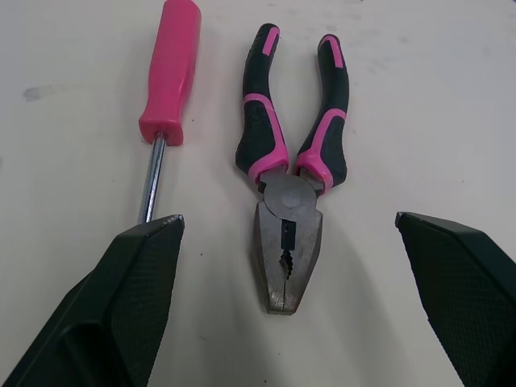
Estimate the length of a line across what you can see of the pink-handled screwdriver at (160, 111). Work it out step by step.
Physical span ≈ 1.6 cm
Edges: (145, 108), (181, 115)
Span in pixels = √((181 − 145)² + (115 − 108)²) = 37 px
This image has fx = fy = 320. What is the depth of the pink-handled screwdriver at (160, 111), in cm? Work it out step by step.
Depth = focal length × physical span ÷ span in pixels = 320 × 1.6 ÷ 37 = 13.8 cm
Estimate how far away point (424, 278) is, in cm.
8.6
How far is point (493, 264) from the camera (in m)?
0.06
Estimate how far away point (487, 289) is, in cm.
6.2
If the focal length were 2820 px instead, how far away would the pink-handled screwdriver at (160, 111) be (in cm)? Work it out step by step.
Depth = focal length × physical span ÷ span in pixels = 2820 × 1.6 ÷ 37 = 121.9 cm
